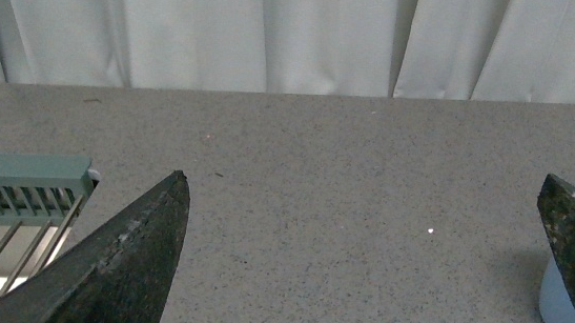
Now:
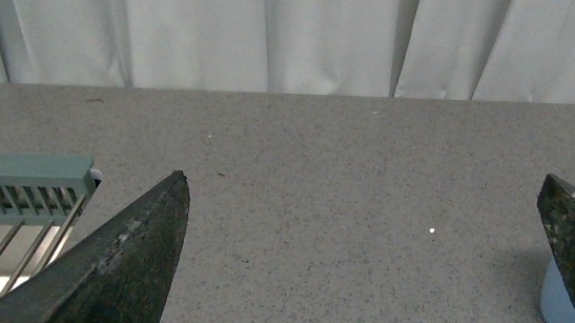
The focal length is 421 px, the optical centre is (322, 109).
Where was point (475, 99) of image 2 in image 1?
[474, 99]
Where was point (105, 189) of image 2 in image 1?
[103, 190]
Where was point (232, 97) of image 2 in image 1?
[231, 97]
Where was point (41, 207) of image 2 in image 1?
[39, 208]
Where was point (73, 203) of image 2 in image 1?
[71, 204]
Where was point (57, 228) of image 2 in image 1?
[55, 229]
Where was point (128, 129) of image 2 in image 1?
[127, 130]
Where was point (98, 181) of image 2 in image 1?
[96, 182]
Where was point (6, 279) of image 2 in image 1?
[4, 279]
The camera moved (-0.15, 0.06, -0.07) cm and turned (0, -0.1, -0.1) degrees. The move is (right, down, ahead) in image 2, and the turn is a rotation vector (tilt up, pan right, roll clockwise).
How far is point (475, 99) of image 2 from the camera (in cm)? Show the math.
Match in image 1: (474, 99)
Lens distortion: small
Without the rotation = (474, 99) rotated by (0, 0.1, 0.1) degrees = (475, 99)
Disparity in x = 475 − 475 = 0 px, too small to triangulate
Depth ≈ 67.5 cm
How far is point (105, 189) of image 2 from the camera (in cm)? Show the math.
Match in image 1: (103, 190)
Lens distortion: small
Without the rotation = (103, 190) rotated by (0, 0.1, 0.1) degrees = (104, 190)
Disparity in x = 104 − 105 = -1 px, too small to triangulate
Depth ≈ 47.4 cm
